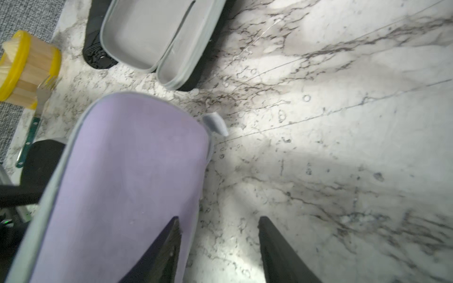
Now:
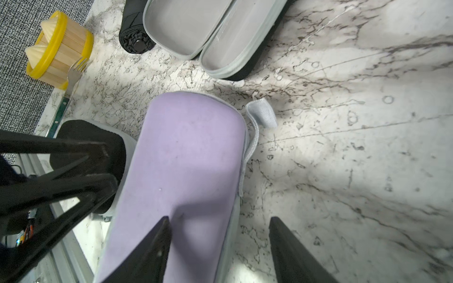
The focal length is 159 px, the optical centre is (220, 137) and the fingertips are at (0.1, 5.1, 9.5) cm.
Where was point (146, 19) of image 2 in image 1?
[104, 38]
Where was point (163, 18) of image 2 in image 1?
[121, 35]
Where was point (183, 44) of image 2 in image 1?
[144, 59]
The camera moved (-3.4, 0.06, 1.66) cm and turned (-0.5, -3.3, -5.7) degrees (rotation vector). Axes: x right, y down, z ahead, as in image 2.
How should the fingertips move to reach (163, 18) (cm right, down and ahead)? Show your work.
Same point in image 1: (121, 35)
Lens distortion: small
Without the rotation = (121, 35) rotated by (0.5, 3.3, 5.7) degrees = (143, 28)
Shift in x = 143 − 163 = -20 px
Pixels from centre = 143 − 220 = -77 px
Depth = (focal length × move right − pixels from centre × move ahead) ÷ shift = (159 × (-3.4) − (-77) × 1.66) ÷ (-20) = (-540.6 − (-127.82)) ÷ (-20) = -412.78 ÷ (-20) = 20.6 cm
Right of the camera ≈ -7.4 cm
Down from the camera ≈ -14.4 cm
Offset = (right, down, depth) − fingertips = (-7.4, -14.4, 20.6) − (0.1, 5.1, 9.5) = (-7.5, -19.5, 11.1) cm
Is that point where the fingertips would close? no
